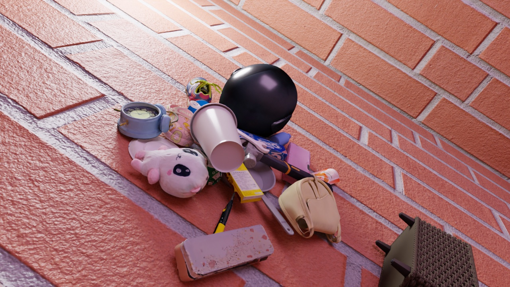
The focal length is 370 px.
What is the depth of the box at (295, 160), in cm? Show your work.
Opposite edges: (292, 142), (292, 183)
True size parallel to the image plane ≈ 14.1 cm
Apparent size = 183 - 142 = 41 px
Distance from the camera = focal length × true size / apparent size = 370 × 14.1 / 41 = 127.2 cm
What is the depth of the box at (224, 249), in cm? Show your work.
Opposite edges: (176, 263), (269, 239)
True size parallel to the image plane ≈ 19.8 cm
Apparent size = √((269 - 176)² + (263 - 239)²) = 96 px
Distance from the camera = focal length × true size / apparent size = 370 × 19.8 / 96 = 76.3 cm
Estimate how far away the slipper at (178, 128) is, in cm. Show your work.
Opposite edges: (179, 106), (179, 145)
True size parallel to the image plane ≈ 11.4 cm
Apparent size = 145 - 106 = 39 px
Distance from the camera = focal length × true size / apparent size = 370 × 11.4 / 39 = 108.2 cm
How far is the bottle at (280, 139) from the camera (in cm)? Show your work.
Opposite edges: (270, 136), (287, 143)
True size parallel to the image plane ≈ 6.9 cm
Apparent size = √((287 - 270)² + (143 - 136)²) = 18 px
Distance from the camera = focal length × true size / apparent size = 370 × 6.9 / 18 = 141.8 cm
